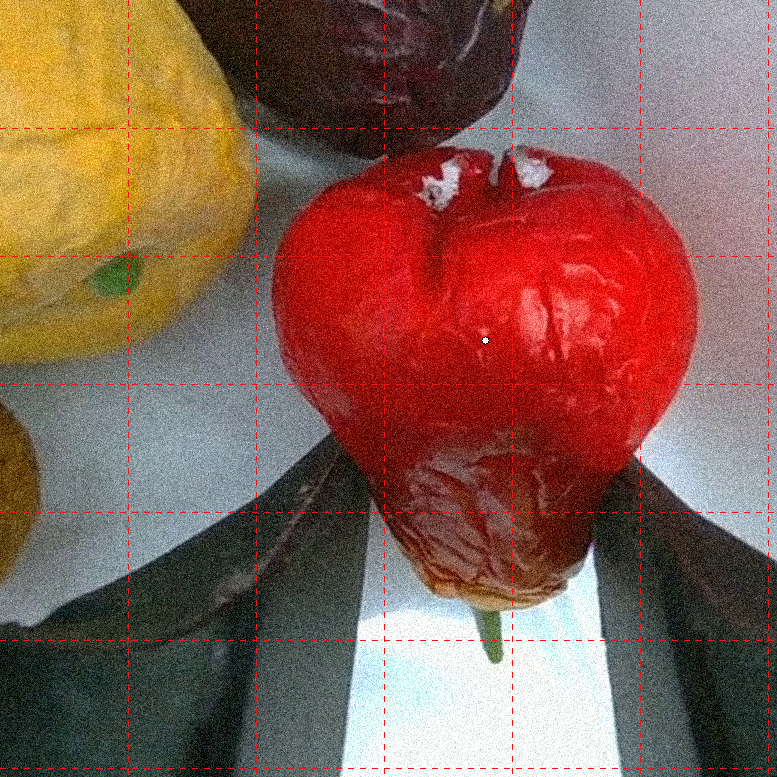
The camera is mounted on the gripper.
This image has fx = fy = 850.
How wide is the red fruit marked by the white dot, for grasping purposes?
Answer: approx. 5.1 centimeters
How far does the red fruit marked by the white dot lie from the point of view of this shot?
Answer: approx. 9.7 centimeters
